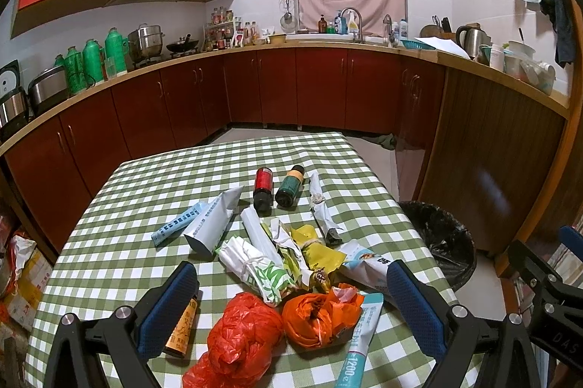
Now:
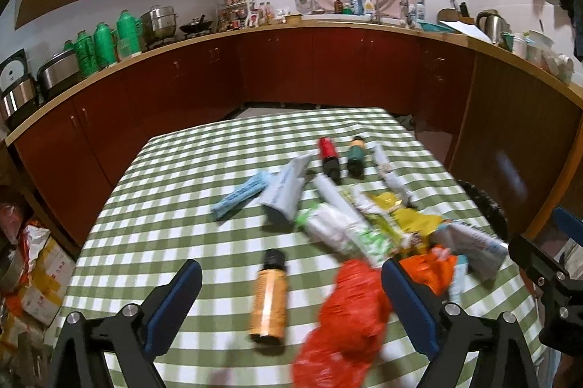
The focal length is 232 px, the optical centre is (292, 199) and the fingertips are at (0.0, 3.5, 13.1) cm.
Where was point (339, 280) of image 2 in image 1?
[225, 310]
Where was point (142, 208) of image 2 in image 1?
[104, 231]
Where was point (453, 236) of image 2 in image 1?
[368, 273]
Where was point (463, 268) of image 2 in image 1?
[378, 307]
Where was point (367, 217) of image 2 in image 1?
[280, 251]
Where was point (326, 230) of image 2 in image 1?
[232, 262]
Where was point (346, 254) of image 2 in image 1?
[249, 285]
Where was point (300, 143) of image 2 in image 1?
[244, 173]
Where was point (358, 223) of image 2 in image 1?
[263, 257]
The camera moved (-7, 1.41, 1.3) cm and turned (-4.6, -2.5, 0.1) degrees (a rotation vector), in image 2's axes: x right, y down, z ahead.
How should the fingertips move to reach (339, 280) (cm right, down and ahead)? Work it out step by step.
Same point in image 1: (225, 310)
Lens distortion: too large to triangulate
Estimated depth ≈ 13.8 cm
Right of the camera ≈ 3.0 cm
Down from the camera ≈ 5.1 cm
From the fingertips = (right, down, depth) - fingertips = (3.0, 5.1, 13.8) - (0.0, 3.5, 13.1) = (3.0, 1.6, 0.7) cm
Would the fingertips close on that exact spot? maybe
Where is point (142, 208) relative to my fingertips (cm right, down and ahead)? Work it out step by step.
Same point in image 1: (104, 231)
Lens distortion: too large to triangulate
Estimated depth ≈ 25.5 cm
Right of the camera ≈ -19.4 cm
Down from the camera ≈ 1.2 cm
From the fingertips = (right, down, depth) - fingertips = (-19.4, 1.2, 25.5) - (0.0, 3.5, 13.1) = (-19.4, -2.3, 12.4) cm
Would the fingertips close on that exact spot? no
